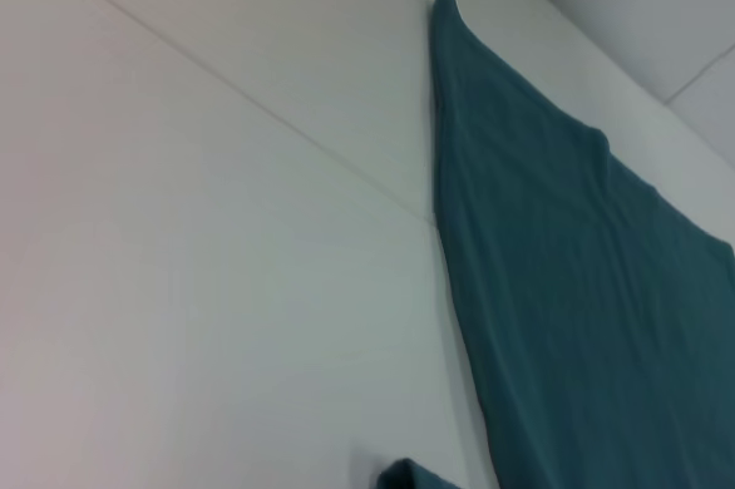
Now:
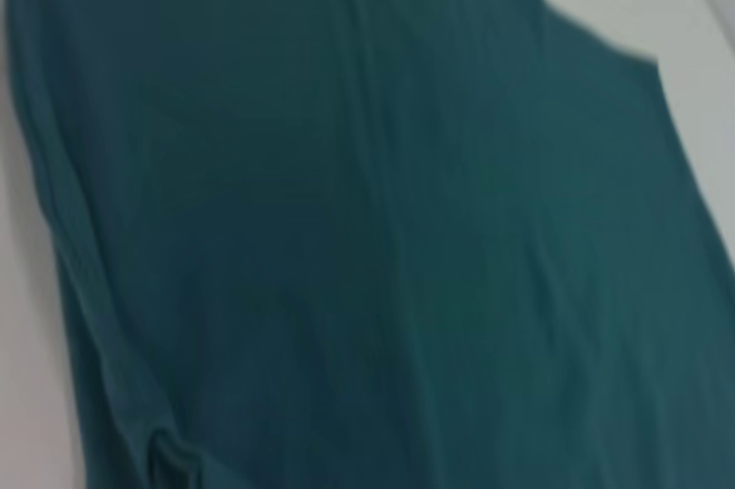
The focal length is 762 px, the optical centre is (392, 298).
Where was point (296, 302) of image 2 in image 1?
[618, 435]
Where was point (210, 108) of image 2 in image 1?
[546, 280]
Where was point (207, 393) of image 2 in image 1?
[579, 481]
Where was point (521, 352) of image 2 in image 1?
out of view
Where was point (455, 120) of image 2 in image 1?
[692, 332]
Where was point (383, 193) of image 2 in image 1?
[655, 372]
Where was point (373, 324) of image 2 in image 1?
[668, 469]
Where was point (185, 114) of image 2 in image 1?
[534, 280]
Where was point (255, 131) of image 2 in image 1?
[573, 303]
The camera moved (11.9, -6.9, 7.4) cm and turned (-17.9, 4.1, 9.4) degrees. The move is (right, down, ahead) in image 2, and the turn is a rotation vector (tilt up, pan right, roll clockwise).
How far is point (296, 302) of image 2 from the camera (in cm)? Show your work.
In image 1: (618, 435)
Lens distortion: small
Without the rotation = (618, 435) rotated by (17.9, -4.1, -9.4) degrees = (559, 162)
Parallax in x = 559 − 296 = 263 px
Pixels from centre = 559 − 392 = 167 px
Depth = (focal length × move right − pixels from centre × move ahead) / parallax = (762 × 11.9 − 167 × 7.4) / 263 = (9067.8 − 1235.8) / 263 = 7832 / 263 = 29.8 cm
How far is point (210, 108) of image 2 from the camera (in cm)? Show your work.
In image 1: (546, 280)
Lens distortion: small
Without the rotation = (546, 280) rotated by (17.9, -4.1, -9.4) degrees = (472, 12)
Parallax in x = 472 − 210 = 262 px
Pixels from centre = 472 − 392 = 80 px
Depth = (focal length × move right − pixels from centre × move ahead) / parallax = (762 × 11.9 − 80 × 7.4) / 262 = (9067.8 − 592) / 262 = 8475.8 / 262 = 32.4 cm
